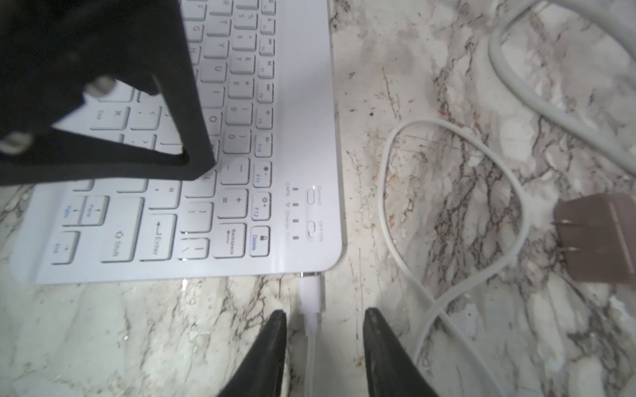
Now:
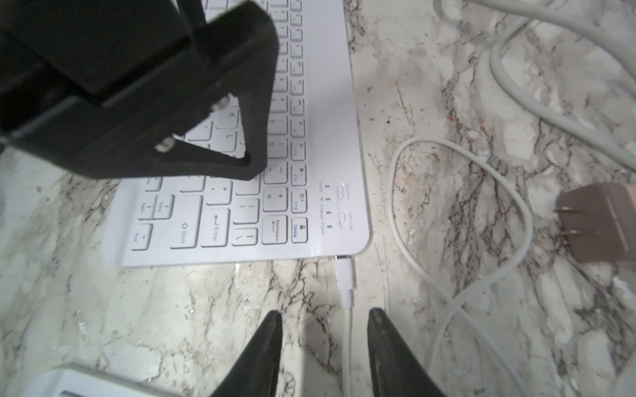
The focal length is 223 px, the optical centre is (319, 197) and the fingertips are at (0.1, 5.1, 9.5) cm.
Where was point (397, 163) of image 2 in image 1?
[379, 162]
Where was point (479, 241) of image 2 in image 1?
[467, 255]
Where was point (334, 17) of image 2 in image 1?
out of view
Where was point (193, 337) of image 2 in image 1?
[126, 369]
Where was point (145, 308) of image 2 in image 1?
[68, 334]
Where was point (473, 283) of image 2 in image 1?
[459, 303]
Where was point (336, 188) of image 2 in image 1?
[306, 192]
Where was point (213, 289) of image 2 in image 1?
[153, 311]
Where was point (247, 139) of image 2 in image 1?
[181, 132]
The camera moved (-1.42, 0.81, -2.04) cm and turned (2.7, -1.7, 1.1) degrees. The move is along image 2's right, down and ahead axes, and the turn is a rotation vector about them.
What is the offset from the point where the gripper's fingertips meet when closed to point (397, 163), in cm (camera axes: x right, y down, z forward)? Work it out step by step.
Same point in image 1: (379, 162)
Lens distortion: small
Without the rotation = (379, 162) rotated by (-2.7, 1.7, -1.1) degrees = (385, 171)
Disparity in x = 385 - 397 = -12 px
Pixels from centre = 385 - 319 = 66 px
Depth = (focal length · move right - pixels from centre · move ahead) / disparity = (223 · (-1.42) - 66 · (-2.04)) / (-12) = (-316.66 - (-134.64)) / (-12) = -182.02 / (-12) = 15.2 cm
Right of the camera = (x - centre x) · depth / focal length = (397 - 319) · 15.2 / 223 = 5.3 cm
Down from the camera = (y - centre y) · depth / focal length = (163 - 197) · 15.2 / 223 = -2.3 cm
From the fingertips = (right, down, depth) - fingertips = (5.3, -2.3, 15.2) - (0.1, 5.1, 9.5) = (5.2, -7.4, 5.7) cm
Between the fingers? no
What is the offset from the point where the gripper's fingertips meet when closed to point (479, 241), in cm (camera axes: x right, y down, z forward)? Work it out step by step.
Same point in image 1: (467, 255)
Lens distortion: small
Without the rotation = (467, 255) rotated by (-2.7, 1.7, -1.1) degrees = (480, 265)
Disparity in y = 265 - 241 = 24 px
Pixels from centre = 265 - 197 = 68 px
Depth = (focal length · move down - pixels from centre · move ahead) / disparity = (223 · 0.81 - 68 · (-2.04)) / 24 = (180.63 - (-138.72)) / 24 = 319.35 / 24 = 13.3 cm
Right of the camera = (x - centre x) · depth / focal length = (479 - 319) · 13.3 / 223 = 9.5 cm
Down from the camera = (y - centre y) · depth / focal length = (241 - 197) · 13.3 / 223 = 2.6 cm
From the fingertips = (right, down, depth) - fingertips = (9.5, 2.6, 13.3) - (0.1, 5.1, 9.5) = (9.4, -2.5, 3.8) cm
Between the fingers? no
